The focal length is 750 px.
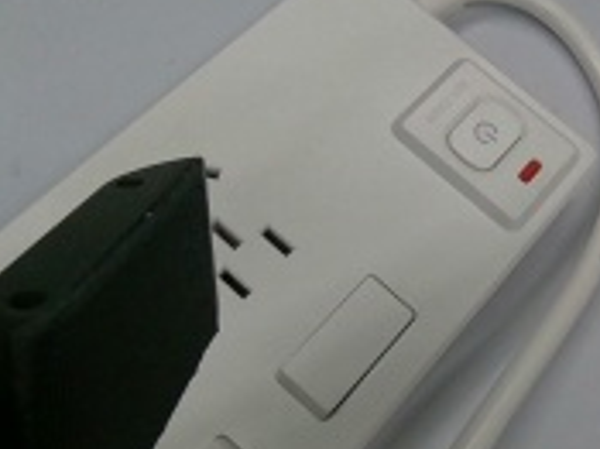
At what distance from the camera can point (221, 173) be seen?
0.556 ft

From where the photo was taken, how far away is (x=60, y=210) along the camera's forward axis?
0.550 ft

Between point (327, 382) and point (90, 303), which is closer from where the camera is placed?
point (90, 303)

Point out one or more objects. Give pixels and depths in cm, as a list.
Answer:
- switch (485, 142): 16.8 cm
- power strip (286, 299): 16.0 cm

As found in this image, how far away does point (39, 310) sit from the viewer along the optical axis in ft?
0.245

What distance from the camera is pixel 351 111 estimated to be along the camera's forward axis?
0.174 meters

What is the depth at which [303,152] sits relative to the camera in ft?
0.559

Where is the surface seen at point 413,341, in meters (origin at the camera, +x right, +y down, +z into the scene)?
(0.024, 0.025, 0.156)

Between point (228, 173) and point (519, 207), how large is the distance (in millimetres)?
65

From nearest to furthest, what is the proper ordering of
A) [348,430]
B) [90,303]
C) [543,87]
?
[90,303] < [348,430] < [543,87]

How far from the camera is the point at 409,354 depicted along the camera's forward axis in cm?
15.5

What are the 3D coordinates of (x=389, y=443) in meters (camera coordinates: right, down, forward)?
(0.021, 0.051, 0.173)

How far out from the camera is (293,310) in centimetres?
15.9

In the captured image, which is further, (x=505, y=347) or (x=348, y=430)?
(x=505, y=347)

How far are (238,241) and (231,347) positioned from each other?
0.023 metres

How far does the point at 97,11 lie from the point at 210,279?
5.23 inches

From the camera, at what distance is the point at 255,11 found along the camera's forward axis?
21.1 cm

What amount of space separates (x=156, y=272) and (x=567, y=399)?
0.122m
